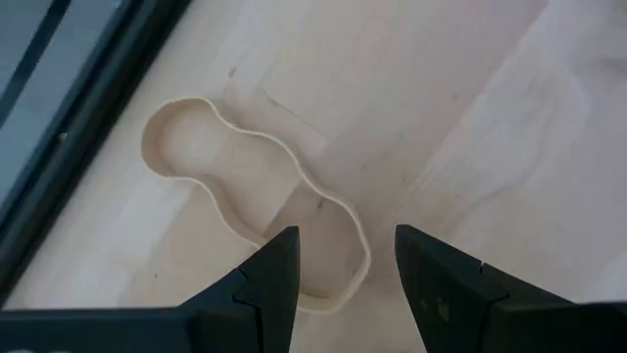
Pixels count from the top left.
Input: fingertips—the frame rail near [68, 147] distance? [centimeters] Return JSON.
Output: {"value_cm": 16.2}
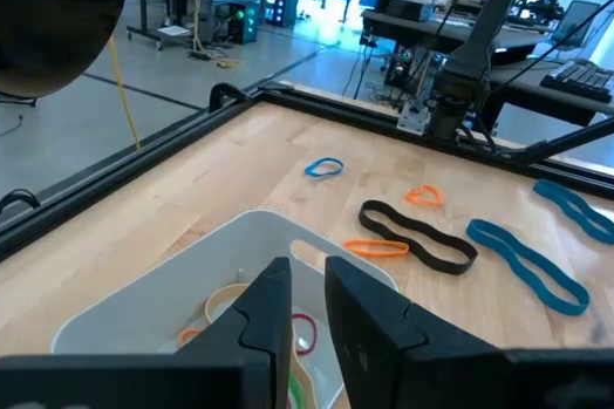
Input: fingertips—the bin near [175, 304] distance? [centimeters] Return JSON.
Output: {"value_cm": 20.0}
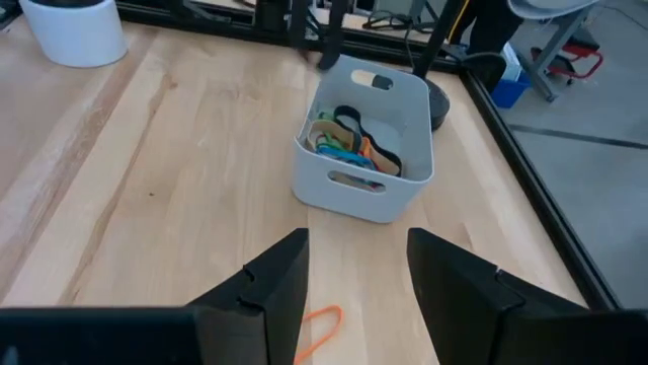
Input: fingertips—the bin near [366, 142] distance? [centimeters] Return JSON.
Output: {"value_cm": 31.2}
